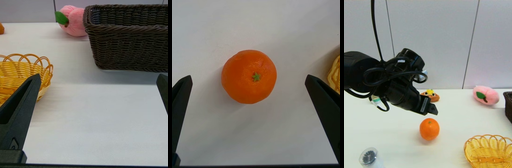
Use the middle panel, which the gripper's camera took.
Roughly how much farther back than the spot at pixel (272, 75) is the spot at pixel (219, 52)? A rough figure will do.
around 4cm

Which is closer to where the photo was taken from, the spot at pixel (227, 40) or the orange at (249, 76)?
the orange at (249, 76)

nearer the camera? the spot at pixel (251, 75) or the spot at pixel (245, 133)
the spot at pixel (251, 75)

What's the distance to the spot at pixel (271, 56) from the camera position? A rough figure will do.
around 27cm

